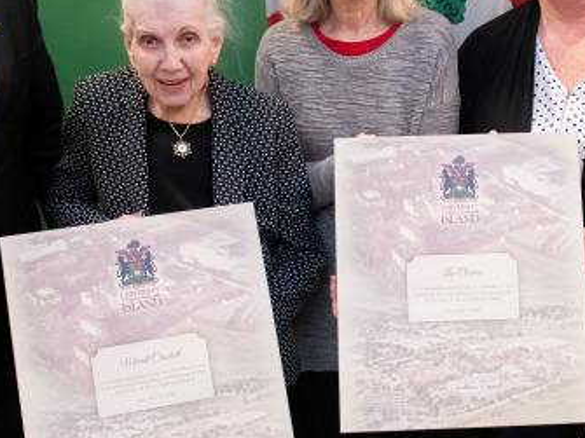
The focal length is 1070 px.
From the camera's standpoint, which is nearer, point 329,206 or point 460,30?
point 329,206

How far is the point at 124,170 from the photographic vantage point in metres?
2.09

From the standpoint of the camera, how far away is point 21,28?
91.6 inches

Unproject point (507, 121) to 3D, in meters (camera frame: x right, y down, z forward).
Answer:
(0.45, -0.21, 2.24)

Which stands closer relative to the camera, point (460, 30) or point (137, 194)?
point (137, 194)

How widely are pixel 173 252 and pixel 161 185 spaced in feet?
0.61

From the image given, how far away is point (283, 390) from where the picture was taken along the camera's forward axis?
2009 mm

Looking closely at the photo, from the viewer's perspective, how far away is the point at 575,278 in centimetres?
204

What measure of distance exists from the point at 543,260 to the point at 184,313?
0.69 metres

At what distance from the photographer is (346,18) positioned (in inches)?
89.3

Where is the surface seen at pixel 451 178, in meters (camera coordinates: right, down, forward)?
(0.31, -0.08, 2.04)

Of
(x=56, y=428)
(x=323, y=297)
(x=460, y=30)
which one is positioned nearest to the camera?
(x=56, y=428)

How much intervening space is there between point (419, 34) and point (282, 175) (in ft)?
1.41

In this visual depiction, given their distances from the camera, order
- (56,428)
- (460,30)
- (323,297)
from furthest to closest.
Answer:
(460,30) > (323,297) > (56,428)

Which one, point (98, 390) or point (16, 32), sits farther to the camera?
point (16, 32)

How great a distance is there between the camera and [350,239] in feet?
6.71

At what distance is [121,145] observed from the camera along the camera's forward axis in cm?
210

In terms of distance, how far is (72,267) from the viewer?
6.39 ft

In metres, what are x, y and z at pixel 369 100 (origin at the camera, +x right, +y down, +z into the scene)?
(0.16, -0.25, 2.23)

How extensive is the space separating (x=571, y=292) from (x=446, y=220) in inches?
11.2

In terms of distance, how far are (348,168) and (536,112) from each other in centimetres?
48

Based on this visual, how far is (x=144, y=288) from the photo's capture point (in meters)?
1.96

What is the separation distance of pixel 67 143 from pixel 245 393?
0.64 metres
